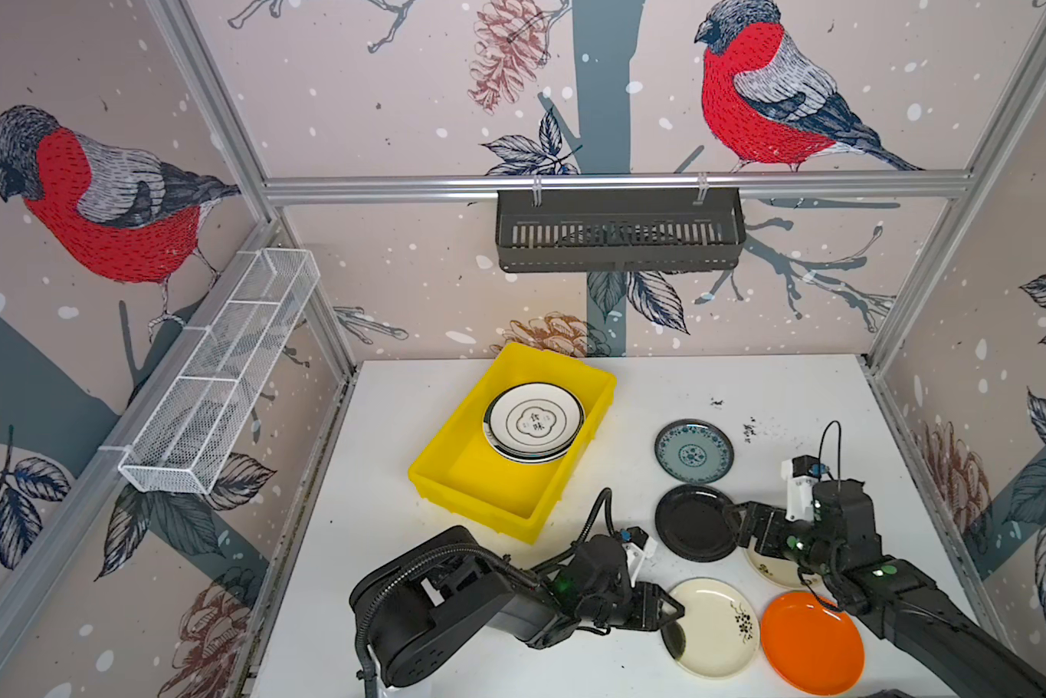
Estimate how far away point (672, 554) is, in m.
0.940
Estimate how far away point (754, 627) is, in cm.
85.4
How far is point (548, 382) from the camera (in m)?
1.173
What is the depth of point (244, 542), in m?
0.926
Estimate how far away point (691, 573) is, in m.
0.925
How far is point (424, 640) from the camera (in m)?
0.471
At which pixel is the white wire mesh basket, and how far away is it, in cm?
(260, 301), 91.1 cm
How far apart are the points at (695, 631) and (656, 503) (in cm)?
22.9
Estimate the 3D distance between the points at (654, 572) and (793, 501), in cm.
27.5
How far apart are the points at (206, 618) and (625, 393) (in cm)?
82.2
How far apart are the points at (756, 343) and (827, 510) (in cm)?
67.4
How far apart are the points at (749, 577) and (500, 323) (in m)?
0.724
